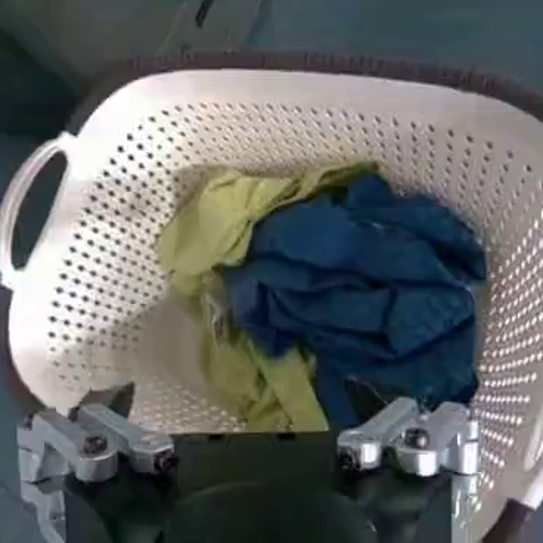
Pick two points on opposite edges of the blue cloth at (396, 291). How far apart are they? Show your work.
True size ≈ 22.7 cm
Edges: (239, 324), (484, 273)
Apparent size = √((484 − 239)² + (324 − 273)²) = 250 px
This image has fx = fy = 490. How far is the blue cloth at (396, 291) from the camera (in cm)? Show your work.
Depth = focal length × true size ÷ apparent size = 490 × 22.7 ÷ 250 = 44.5 cm
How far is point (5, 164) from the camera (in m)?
0.78
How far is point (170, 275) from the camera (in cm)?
56.5
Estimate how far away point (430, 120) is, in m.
0.35
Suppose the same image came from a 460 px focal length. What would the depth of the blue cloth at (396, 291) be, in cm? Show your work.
Depth = focal length × true size ÷ apparent size = 460 × 22.7 ÷ 250 = 41.8 cm
